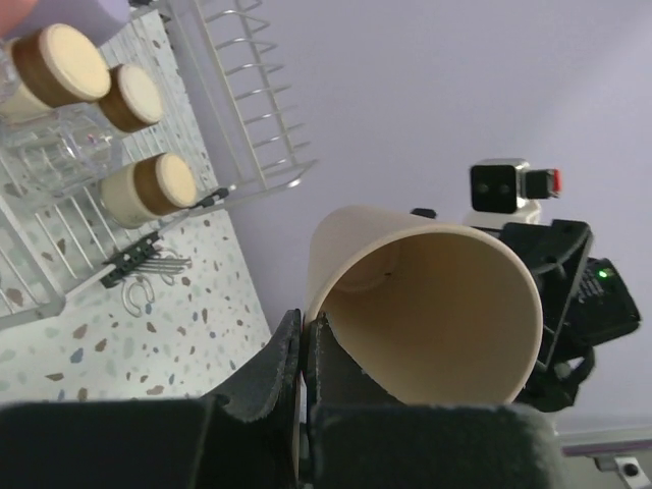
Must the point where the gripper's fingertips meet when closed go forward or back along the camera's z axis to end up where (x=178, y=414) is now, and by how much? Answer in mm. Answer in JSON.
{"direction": "back", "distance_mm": 116}

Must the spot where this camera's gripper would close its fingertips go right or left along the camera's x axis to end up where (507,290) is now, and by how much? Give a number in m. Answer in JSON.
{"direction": "right", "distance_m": 0.075}

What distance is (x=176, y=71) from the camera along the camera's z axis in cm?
74.2

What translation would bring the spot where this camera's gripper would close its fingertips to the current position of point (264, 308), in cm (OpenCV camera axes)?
(-14.5, 11.2, 74.8)

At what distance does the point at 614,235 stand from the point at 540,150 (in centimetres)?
20.1

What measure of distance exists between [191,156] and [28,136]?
401 mm

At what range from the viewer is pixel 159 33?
0.72 m

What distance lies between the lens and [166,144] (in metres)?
0.66

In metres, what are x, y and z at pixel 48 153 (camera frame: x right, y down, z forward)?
(-0.238, -0.079, 0.329)

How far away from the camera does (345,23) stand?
2.363 ft

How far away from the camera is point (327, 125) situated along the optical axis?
30.35 inches

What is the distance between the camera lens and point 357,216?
0.628 ft

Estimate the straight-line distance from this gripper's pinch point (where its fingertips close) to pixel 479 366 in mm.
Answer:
75

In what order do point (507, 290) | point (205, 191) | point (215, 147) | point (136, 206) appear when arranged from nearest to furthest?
point (507, 290) → point (136, 206) → point (205, 191) → point (215, 147)

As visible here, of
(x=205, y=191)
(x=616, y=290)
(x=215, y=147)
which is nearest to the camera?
(x=616, y=290)

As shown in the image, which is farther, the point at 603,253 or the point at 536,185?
the point at 603,253

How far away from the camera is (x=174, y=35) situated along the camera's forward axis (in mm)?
784

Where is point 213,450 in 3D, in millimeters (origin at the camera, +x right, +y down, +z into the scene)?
(-11, 19, 36)

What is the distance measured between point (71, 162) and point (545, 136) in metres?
0.70

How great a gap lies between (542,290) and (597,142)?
0.56m

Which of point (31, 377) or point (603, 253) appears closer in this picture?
point (31, 377)

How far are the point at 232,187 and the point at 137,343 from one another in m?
0.29

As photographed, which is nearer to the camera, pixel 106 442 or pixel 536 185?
pixel 106 442

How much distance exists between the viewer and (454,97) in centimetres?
70.5

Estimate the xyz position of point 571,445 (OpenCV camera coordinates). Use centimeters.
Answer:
(48.6, 40.3, 79.9)

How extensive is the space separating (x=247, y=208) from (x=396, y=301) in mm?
673

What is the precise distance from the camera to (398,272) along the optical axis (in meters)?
0.23
